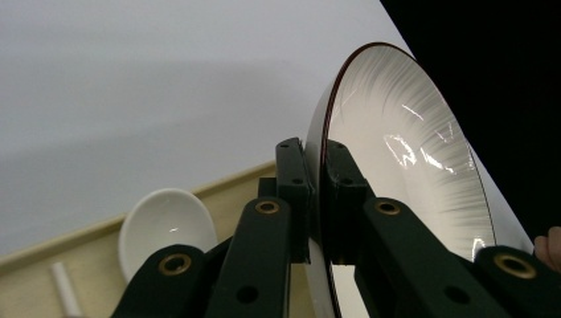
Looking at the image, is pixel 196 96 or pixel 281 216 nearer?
pixel 281 216

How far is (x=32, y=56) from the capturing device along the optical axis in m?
0.136

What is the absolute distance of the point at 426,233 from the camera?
0.202ft

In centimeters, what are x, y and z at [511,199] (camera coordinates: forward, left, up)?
(46.4, -38.0, -6.7)

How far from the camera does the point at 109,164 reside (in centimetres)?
13.7

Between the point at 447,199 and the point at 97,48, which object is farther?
the point at 447,199

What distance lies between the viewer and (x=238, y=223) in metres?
0.067

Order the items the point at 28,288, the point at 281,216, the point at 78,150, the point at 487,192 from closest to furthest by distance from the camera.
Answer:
the point at 281,216
the point at 28,288
the point at 78,150
the point at 487,192

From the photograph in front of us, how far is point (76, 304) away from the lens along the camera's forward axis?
0.107 metres

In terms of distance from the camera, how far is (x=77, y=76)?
0.475 ft

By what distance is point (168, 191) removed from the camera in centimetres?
12.3

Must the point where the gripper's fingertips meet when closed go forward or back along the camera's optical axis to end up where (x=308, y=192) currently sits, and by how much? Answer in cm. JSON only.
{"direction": "back", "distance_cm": 3.3}

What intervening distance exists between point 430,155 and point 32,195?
21.4 centimetres

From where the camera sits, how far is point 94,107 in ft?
0.472

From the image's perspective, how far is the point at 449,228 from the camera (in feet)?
0.604

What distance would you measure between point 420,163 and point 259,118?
0.113 metres

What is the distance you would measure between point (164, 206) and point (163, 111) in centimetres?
6.5

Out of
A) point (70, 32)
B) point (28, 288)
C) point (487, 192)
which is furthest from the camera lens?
point (487, 192)

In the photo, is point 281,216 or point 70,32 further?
point 70,32

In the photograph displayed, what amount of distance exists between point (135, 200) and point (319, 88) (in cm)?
18.9

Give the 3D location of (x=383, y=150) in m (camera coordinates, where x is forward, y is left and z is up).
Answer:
(0.179, -0.065, 0.005)

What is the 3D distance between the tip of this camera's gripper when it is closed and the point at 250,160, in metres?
0.080

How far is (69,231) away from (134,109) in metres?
0.069

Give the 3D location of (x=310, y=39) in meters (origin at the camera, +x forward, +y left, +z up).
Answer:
(0.297, -0.032, 0.124)

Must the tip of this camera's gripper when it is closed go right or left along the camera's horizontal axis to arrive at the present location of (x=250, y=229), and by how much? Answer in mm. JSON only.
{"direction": "left", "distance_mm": 17}

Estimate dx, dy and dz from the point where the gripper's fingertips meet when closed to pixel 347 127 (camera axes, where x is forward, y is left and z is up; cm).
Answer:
(5.2, -2.8, 2.4)
